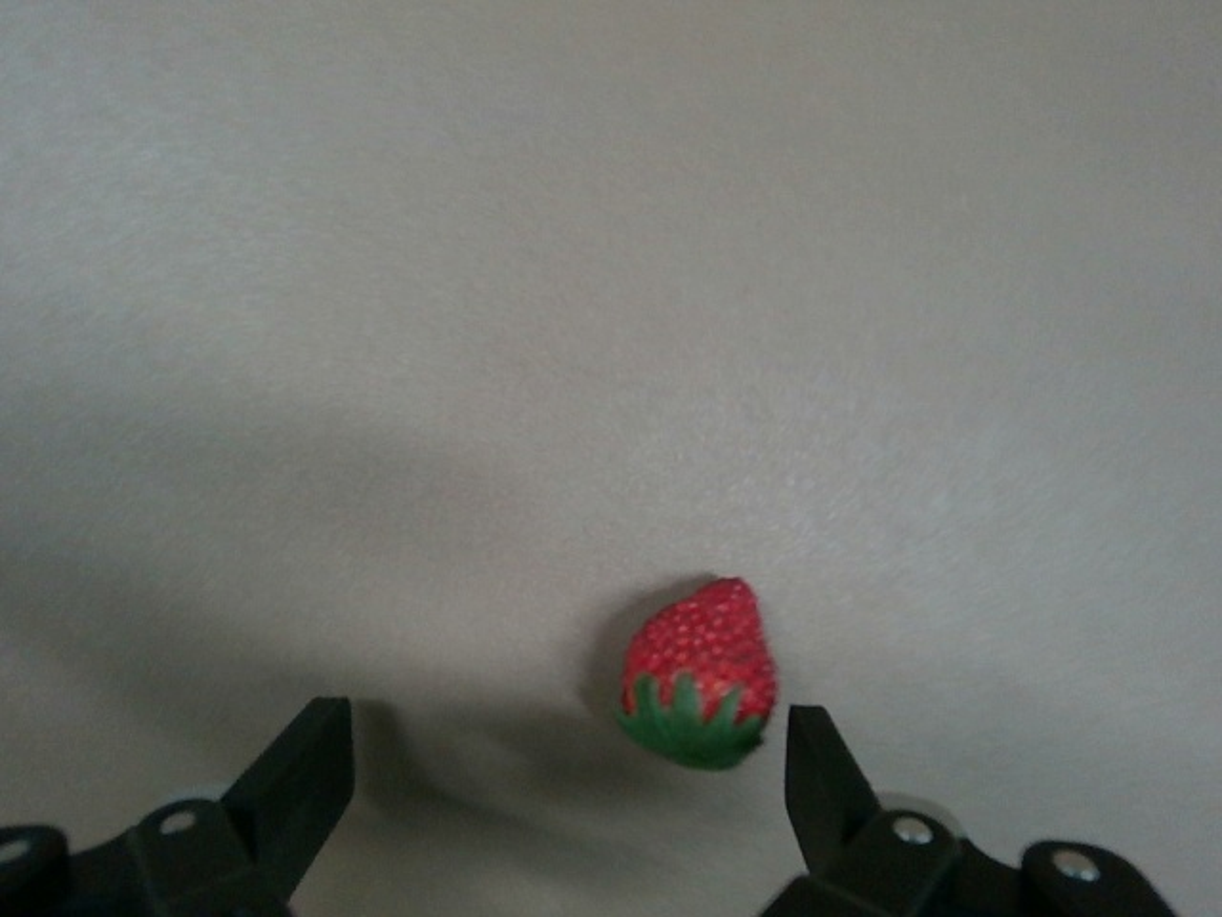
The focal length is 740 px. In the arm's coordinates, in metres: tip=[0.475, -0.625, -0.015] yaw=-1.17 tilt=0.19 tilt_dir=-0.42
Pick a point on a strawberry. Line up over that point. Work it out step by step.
Strawberry: at (697, 698)
Where the gripper would land: (570, 746)
Offset right in the picture ≈ 0.020 m
Offset up in the picture ≈ 0.020 m
Picture right, in the arm's axes = (cos(yaw), sin(yaw)) = (cos(-1.17), sin(-1.17)) = (0.390, -0.921)
Picture up, in the arm's axes = (-sin(yaw), cos(yaw)) = (0.921, 0.390)
Move = offset right × picture right + offset up × picture up = 0.020 × (0.390, -0.921) + 0.020 × (0.921, 0.390) = (0.026, -0.011) m
New position = tip + move = (0.475, -0.625) + (0.026, -0.011) = (0.501, -0.636) m
Length of the move = √(0.026² + (-0.011)²) = 0.028 m
Lined up before the move (within 0.02 m)? 0.028 ≥ 0.02, so no
